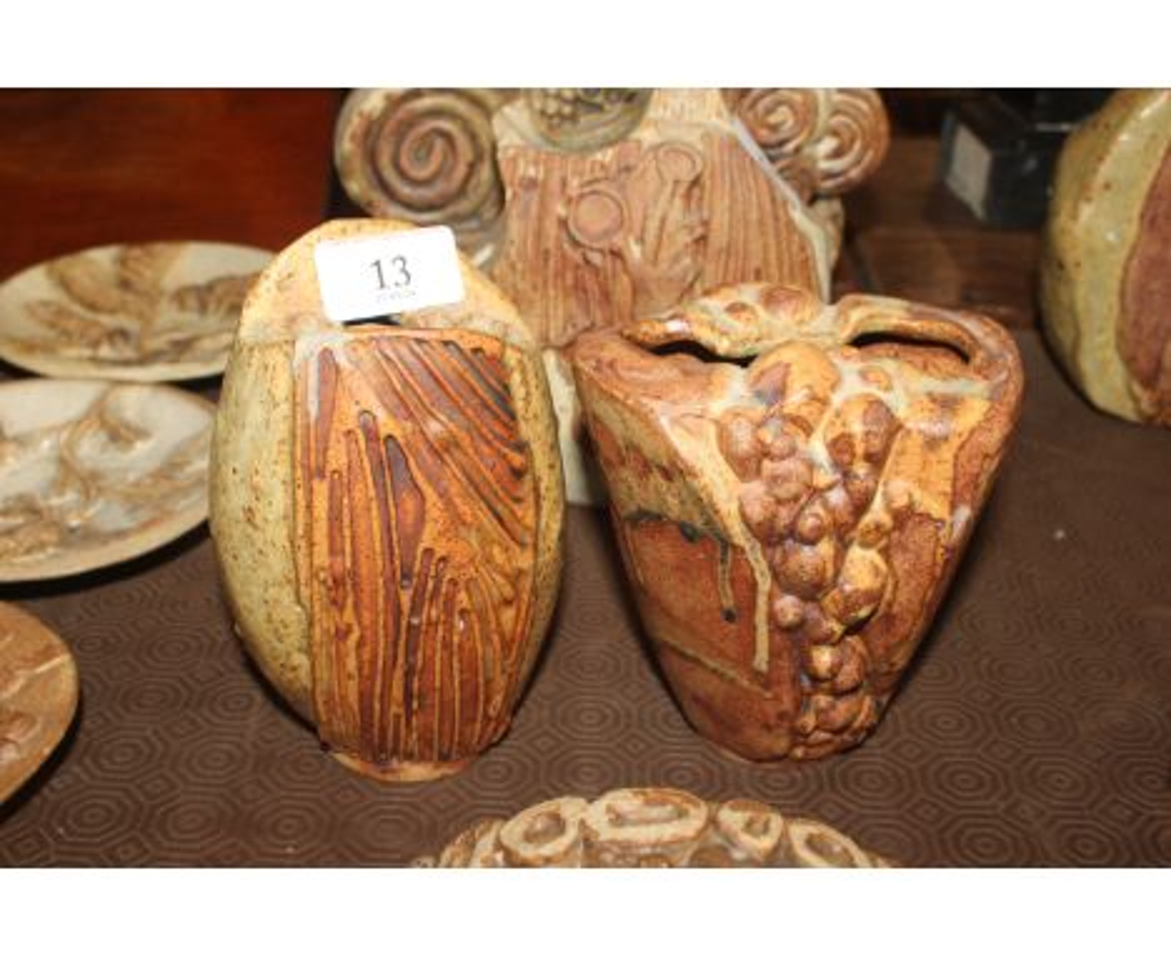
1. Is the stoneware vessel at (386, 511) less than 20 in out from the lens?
No
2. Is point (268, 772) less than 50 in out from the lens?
Yes
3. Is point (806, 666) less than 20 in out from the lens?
No
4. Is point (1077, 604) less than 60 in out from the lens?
Yes
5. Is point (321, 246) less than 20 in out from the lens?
No
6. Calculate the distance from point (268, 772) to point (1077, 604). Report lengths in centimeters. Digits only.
34.1
